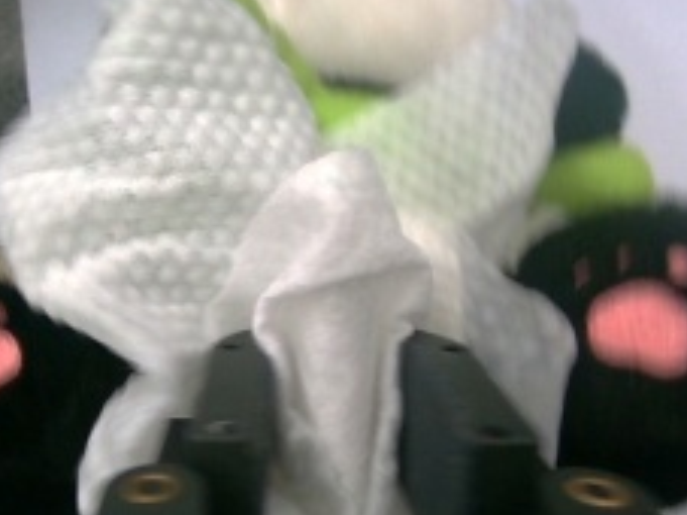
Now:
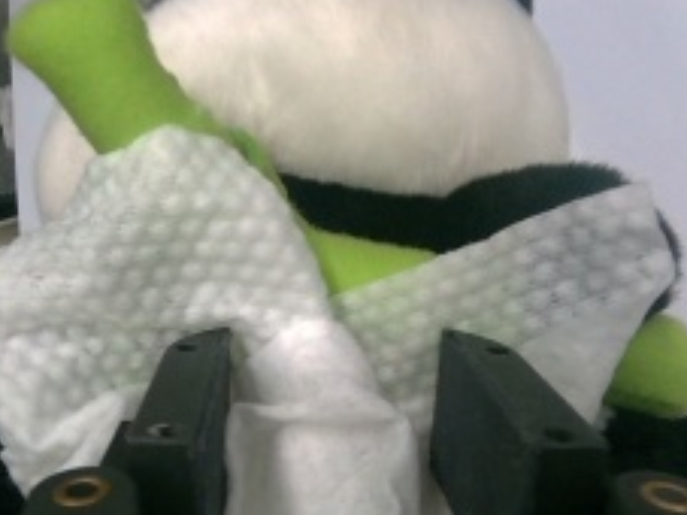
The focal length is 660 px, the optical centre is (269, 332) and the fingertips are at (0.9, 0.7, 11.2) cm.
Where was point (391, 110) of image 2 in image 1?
[387, 16]
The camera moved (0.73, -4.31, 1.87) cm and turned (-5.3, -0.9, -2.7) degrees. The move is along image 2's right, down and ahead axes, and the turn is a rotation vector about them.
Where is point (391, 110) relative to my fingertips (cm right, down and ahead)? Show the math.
In image 1: (387, 16)
Lens distortion: small
Without the rotation = (387, 16) rotated by (5.3, 0.9, 2.7) degrees = (421, -57)
Disparity in y = -57 - 110 = -167 px
Pixels from centre = -57 - 332 = -389 px
Depth = (focal length * move down - pixels from centre * move ahead) / disparity = (660 * (-4.31) - (-389) * 1.87) / (-167) = (-2844.6 - (-727.43)) / (-167) = -2117.17 / (-167) = 12.7 cm
Right of the camera = (x - centre x) * depth / focal length = (391 - 269) * 12.7 / 660 = 2.3 cm
Down from the camera = (y - centre y) * depth / focal length = (110 - 332) * 12.7 / 660 = -4.3 cm
Offset = (right, down, depth) - fingertips = (2.3, -4.3, 12.7) - (0.9, 0.7, 11.2) = (1.4, -5.0, 1.5) cm
If I closed now, would that point be between the fingertips? no
